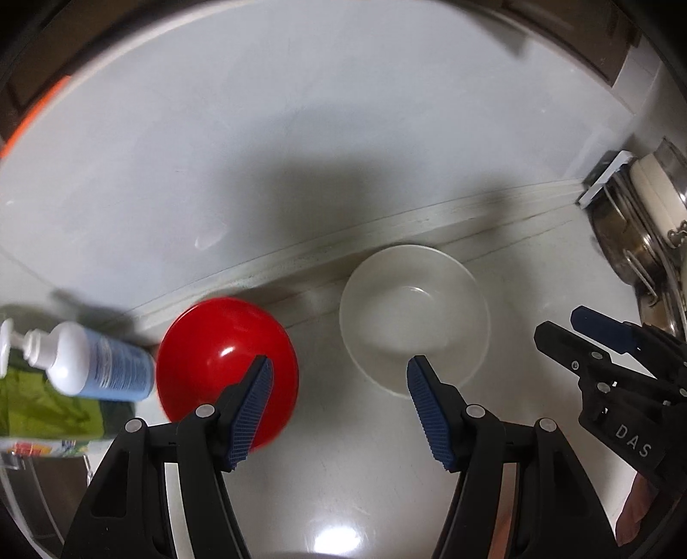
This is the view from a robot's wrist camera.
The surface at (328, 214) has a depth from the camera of 19cm.
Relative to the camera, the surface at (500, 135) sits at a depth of 16cm.
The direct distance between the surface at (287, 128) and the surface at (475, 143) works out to 15cm.
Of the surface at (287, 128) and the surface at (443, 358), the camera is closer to the surface at (287, 128).
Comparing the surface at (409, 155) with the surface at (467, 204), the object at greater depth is the surface at (467, 204).
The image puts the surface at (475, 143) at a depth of 17cm.
